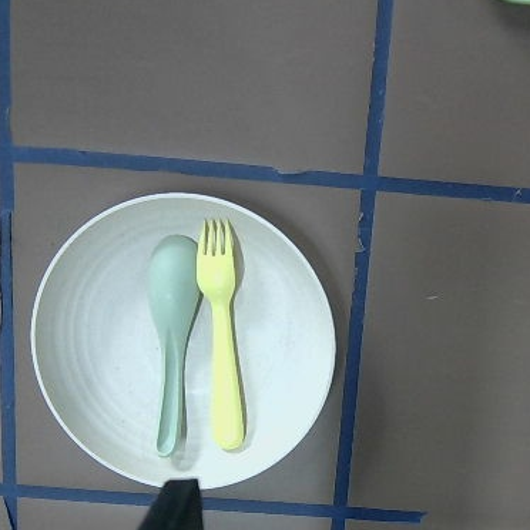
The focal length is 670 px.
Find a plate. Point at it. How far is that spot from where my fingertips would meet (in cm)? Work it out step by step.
Where the fingertips would meet: pixel (400, 495), depth ≈ 15.9 cm
Plate: pixel (99, 336), depth ≈ 44.8 cm
Ahead = object depth - fingertip depth = 44.8 - 15.9 = 28.9 cm
Right of the fingertips ≈ -18.2 cm
Down from the fingertips ≈ -3.6 cm
Total distance = sqrt(ahead^2 + right^2 + down^2) = sqrt(28.9^2 + (-18.2)^2 + (-3.6)^2) = 34.3 cm
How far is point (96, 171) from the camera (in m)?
0.433
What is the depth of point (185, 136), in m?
0.429
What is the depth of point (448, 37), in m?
0.418
